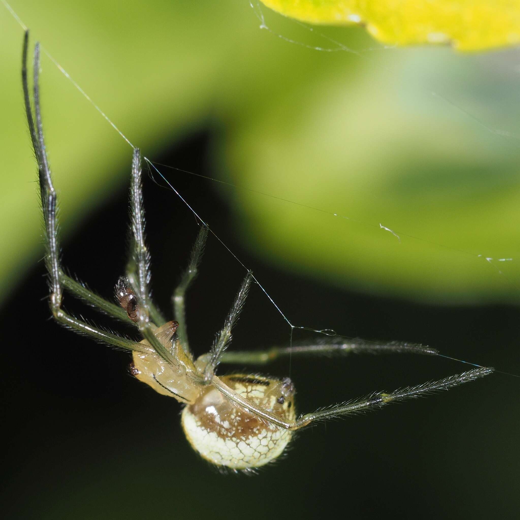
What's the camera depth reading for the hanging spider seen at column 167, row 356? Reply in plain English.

The hanging spider seen at column 167, row 356 has a depth from the camera of 0.020 m.

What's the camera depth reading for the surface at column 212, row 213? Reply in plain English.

The surface at column 212, row 213 sits 0.024 m from the camera.

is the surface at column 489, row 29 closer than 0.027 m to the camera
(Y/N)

Y

